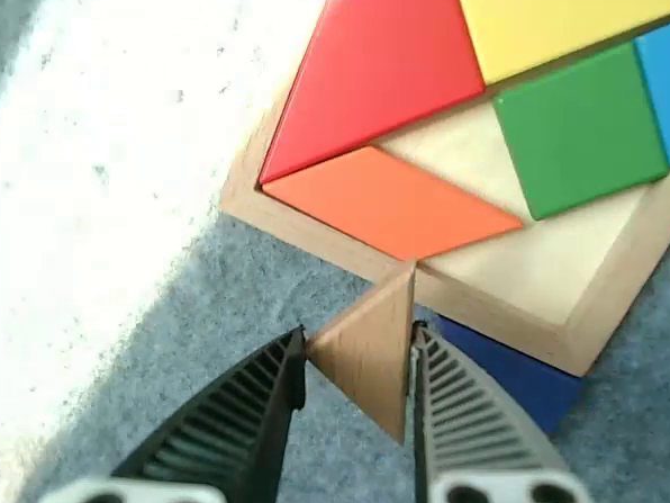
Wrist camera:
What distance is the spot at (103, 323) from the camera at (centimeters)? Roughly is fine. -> 19 centimeters
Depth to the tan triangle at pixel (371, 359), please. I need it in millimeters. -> 116 millimeters
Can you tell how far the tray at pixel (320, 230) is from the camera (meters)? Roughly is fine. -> 0.15 meters
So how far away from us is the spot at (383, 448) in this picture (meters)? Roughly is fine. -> 0.18 meters
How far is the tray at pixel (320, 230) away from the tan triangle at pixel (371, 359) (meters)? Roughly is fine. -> 0.05 meters
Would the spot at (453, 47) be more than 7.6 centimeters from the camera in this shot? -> yes
